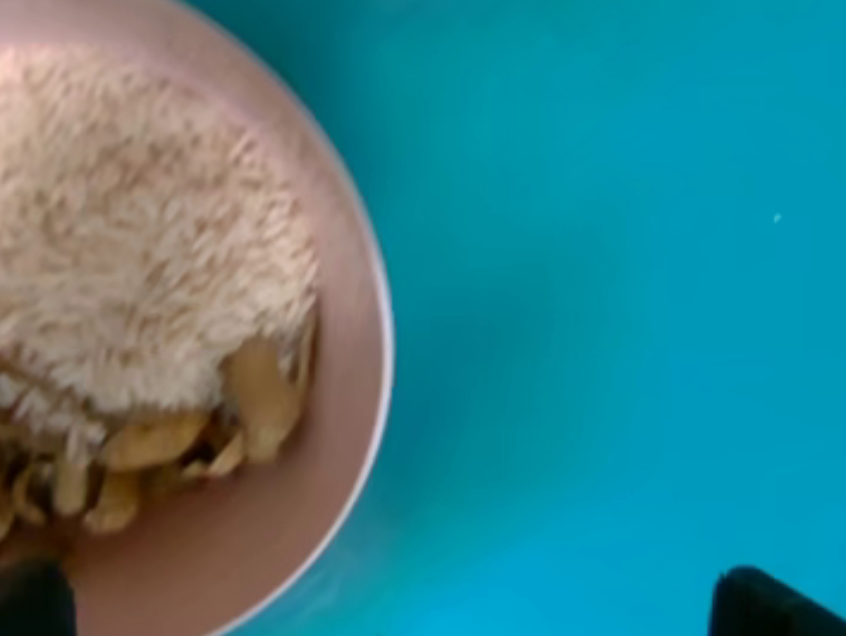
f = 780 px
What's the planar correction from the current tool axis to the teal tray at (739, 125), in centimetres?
right by 7.7 cm / up by 3.6 cm
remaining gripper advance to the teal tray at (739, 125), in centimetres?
10.3 cm
